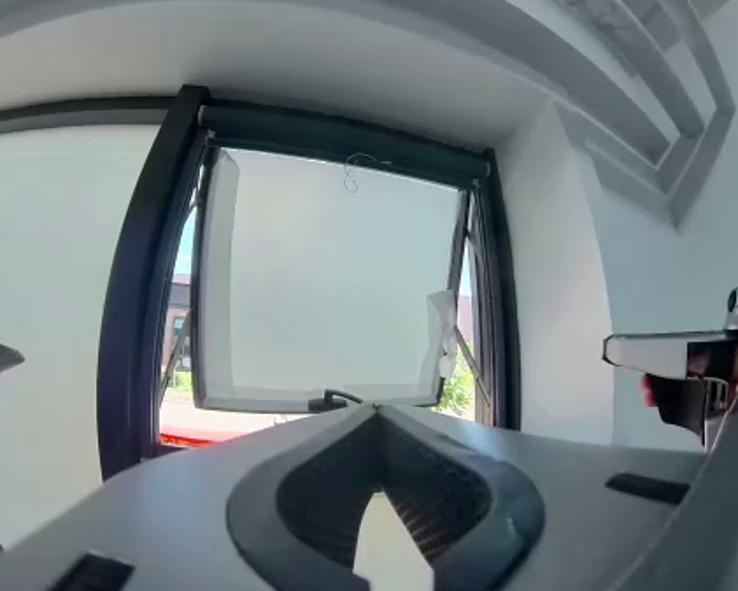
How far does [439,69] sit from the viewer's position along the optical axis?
0.470 meters

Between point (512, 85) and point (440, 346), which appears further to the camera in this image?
point (440, 346)

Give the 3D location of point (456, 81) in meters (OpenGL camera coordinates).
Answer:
(0.211, 0.515, -0.499)

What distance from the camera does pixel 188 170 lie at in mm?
505

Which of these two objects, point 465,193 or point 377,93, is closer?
point 377,93

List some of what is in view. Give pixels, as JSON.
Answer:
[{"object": "cord", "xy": [353, 170]}]

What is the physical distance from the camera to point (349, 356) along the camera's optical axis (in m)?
0.838

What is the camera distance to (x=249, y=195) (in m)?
0.673

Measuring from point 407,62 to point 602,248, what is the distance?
23.30 inches

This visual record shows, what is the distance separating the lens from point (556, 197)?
52.6cm

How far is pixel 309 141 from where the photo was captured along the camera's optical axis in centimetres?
58.6

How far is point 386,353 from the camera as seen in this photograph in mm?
870

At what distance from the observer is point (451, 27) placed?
0.385 metres

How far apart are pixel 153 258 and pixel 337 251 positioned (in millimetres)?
473

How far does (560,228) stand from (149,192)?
92.2 cm

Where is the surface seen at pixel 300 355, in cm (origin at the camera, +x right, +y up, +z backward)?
(-20.8, -18.4, -79.6)

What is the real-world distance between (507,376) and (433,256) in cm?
43.1
